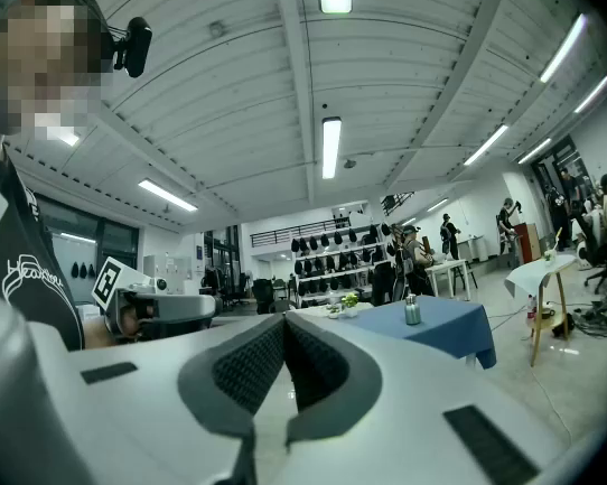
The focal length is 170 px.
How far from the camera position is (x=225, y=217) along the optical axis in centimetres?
400.0

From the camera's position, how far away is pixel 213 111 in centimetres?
133.6

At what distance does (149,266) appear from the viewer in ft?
8.93

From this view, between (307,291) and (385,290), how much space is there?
137.0cm

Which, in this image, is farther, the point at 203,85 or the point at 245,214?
the point at 245,214

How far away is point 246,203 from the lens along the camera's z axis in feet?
11.97

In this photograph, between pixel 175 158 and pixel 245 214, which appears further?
pixel 245 214

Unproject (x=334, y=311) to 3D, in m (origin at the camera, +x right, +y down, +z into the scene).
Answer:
(0.220, 0.486, 1.147)

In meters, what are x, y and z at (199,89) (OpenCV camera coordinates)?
(-0.934, -1.435, 1.042)

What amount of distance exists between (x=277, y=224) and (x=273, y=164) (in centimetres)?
337.4

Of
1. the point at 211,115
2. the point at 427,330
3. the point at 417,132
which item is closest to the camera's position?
the point at 427,330

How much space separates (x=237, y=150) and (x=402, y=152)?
2.88 metres

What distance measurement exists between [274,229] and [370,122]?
14.532ft

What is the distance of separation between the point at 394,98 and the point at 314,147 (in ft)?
4.16

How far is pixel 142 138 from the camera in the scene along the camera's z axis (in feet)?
4.13

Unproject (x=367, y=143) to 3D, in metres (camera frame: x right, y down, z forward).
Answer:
(1.061, -1.555, 2.403)

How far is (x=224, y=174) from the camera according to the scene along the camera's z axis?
8.025 feet

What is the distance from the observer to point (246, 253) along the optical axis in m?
5.63

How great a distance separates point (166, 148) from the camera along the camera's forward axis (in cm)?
156.5

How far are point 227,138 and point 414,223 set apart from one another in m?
7.19

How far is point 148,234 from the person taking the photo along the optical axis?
9.799 ft

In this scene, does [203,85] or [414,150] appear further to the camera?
[414,150]

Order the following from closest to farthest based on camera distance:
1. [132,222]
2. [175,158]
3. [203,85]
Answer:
[203,85]
[175,158]
[132,222]
